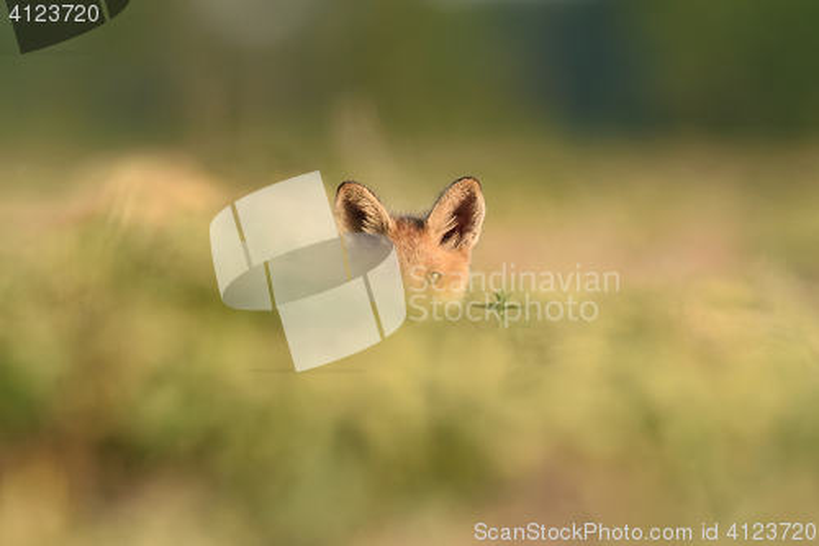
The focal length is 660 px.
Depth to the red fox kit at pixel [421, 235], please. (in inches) ~24.8 inches
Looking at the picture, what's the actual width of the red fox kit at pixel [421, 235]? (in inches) ~5.1 inches
